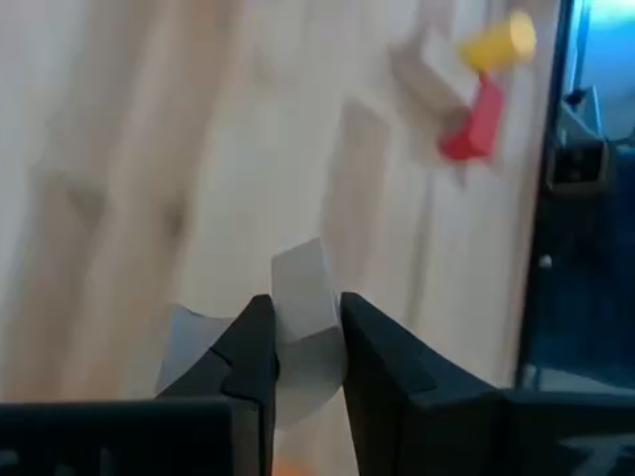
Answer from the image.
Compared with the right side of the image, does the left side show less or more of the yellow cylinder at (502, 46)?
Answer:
Less
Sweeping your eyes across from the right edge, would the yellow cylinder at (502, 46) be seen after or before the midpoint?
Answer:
Before
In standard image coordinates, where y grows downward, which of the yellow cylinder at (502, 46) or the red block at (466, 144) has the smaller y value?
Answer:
The yellow cylinder
